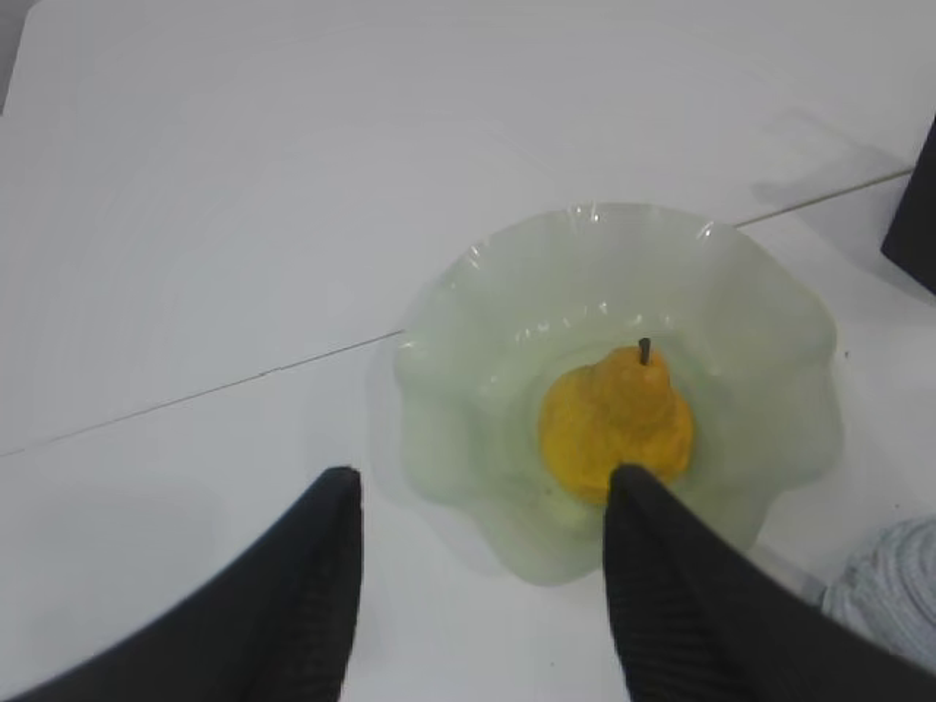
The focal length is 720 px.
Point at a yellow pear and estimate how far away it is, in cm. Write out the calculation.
Position in the image: (612, 413)
Edge pixels: (546, 461), (680, 396)
Span in pixels = sqrt((680 - 546)**2 + (461 - 396)**2) = 149 px
Physical span ~ 7.0 cm
Depth = focal length * physical span / span in pixels = 720 * 7.0 / 149 = 33.8 cm
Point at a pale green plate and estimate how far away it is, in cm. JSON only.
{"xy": [566, 285], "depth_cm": 43.0}
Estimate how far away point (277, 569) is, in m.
0.085
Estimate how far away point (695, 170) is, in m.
0.498
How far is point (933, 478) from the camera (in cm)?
35.2
